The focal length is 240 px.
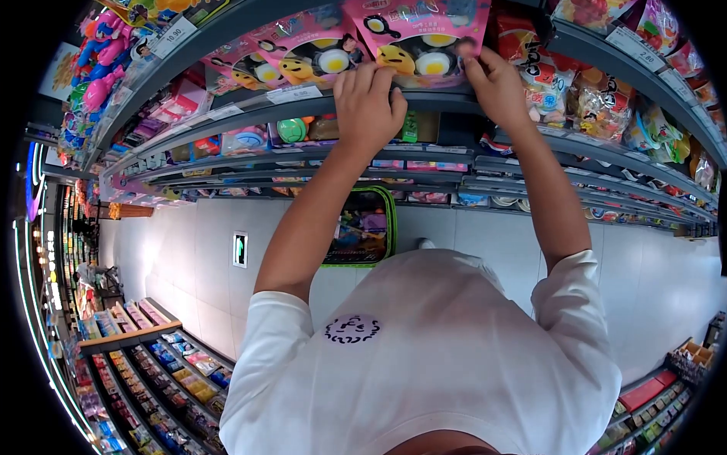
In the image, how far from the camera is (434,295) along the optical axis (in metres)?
0.30

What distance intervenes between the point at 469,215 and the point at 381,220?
510 millimetres

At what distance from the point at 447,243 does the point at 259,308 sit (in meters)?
1.22

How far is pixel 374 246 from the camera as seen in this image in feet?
4.30

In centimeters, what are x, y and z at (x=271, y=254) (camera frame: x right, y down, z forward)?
(-13.1, 3.8, 31.7)

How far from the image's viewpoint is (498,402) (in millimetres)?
137

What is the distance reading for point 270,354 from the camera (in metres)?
0.23

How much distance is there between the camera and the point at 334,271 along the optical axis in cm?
100.7

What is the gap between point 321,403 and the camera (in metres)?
0.17

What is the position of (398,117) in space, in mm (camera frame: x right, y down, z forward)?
(46, -151, 297)

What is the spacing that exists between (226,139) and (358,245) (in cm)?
88.3

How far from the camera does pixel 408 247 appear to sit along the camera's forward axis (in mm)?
1407

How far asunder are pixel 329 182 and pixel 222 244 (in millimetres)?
1831

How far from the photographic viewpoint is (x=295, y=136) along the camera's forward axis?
592mm

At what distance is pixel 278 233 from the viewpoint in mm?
325

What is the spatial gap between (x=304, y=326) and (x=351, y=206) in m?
1.17

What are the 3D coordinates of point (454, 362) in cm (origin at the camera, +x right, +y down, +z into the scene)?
(8.6, 13.0, 18.8)
